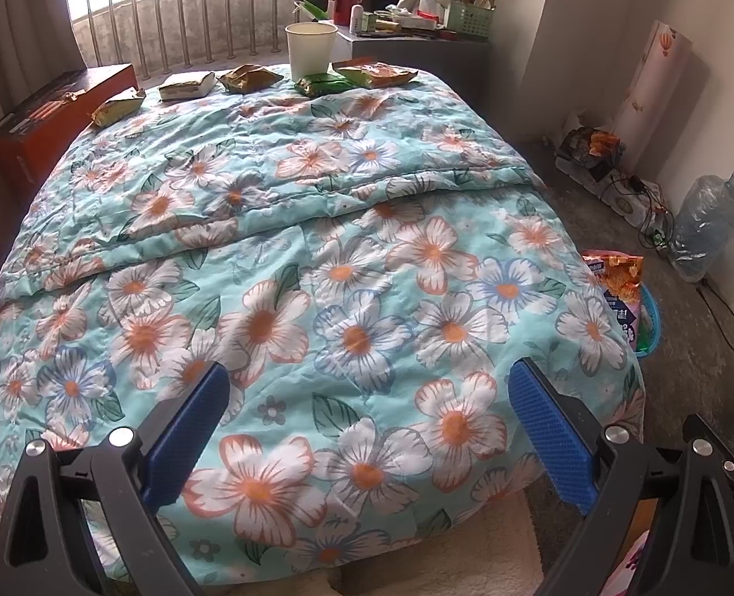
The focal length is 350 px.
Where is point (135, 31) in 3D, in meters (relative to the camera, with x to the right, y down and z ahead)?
(-1.435, -1.571, 1.306)

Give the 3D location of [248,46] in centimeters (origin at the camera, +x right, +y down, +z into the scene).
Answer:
(-77.7, -160.0, 174.1)

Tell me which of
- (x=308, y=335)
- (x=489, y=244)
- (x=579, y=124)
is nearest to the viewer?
(x=308, y=335)

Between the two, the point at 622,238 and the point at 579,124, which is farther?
the point at 579,124

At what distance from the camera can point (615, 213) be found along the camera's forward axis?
3.626 ft

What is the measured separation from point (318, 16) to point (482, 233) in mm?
1499

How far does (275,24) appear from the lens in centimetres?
167.7

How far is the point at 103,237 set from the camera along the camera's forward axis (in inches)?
9.57

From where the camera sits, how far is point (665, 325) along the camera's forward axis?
2.705ft

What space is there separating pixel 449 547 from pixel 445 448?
8.8 centimetres

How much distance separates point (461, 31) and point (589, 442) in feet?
4.541

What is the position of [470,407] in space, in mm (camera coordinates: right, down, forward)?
(62, 67, 199)

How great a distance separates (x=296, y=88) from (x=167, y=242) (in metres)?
0.291

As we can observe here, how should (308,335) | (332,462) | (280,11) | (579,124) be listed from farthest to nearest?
(280,11) → (579,124) → (308,335) → (332,462)

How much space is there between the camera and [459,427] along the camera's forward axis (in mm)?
193

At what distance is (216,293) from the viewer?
0.232m

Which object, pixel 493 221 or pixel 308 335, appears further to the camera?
pixel 493 221

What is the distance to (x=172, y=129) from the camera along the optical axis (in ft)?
1.085

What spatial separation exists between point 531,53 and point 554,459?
4.605 ft

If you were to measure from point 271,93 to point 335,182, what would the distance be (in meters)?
0.214

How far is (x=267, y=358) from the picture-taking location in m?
0.211

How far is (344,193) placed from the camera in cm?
29.3
